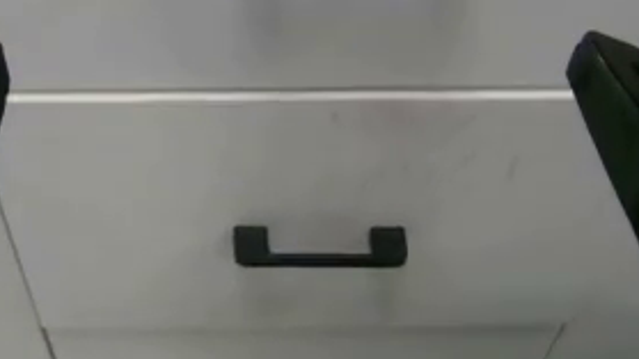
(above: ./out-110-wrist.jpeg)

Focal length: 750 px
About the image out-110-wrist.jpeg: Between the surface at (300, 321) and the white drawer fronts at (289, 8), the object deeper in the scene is the surface at (300, 321).
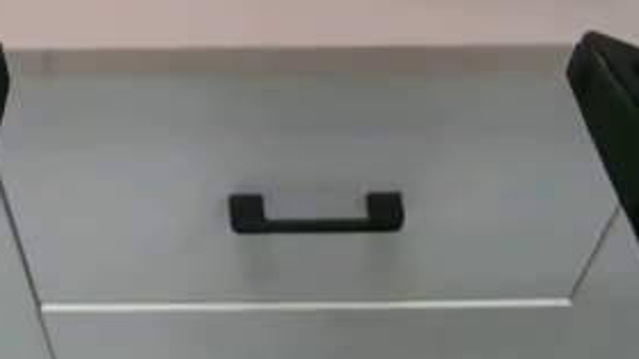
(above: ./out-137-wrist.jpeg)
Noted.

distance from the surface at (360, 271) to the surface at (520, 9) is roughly 19.8 cm
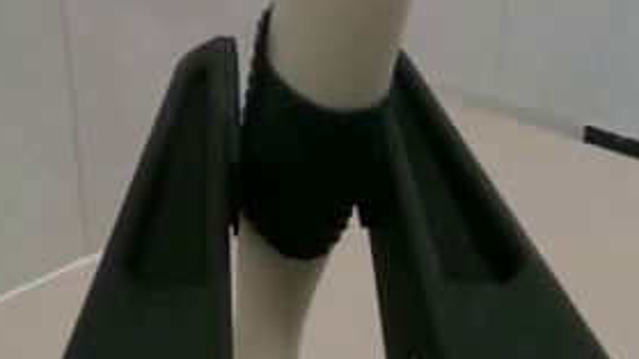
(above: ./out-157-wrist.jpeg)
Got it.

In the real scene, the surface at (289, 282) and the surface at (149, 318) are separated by 4.0 cm, point to point.
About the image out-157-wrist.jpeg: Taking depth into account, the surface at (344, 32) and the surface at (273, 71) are 1.2 cm apart.
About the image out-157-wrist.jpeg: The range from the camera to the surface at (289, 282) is 11.4 cm.
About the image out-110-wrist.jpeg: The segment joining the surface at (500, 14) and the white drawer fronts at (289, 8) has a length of 9.7 cm.
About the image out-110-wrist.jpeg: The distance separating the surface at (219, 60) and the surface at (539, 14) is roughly 14.9 cm.
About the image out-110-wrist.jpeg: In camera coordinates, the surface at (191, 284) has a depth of 48.1 cm.
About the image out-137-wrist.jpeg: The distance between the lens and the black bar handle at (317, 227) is 44.4 cm.
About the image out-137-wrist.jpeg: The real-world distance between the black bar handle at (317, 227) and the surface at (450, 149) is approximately 9.0 cm.
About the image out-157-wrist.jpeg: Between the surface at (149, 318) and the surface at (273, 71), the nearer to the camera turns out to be the surface at (149, 318).
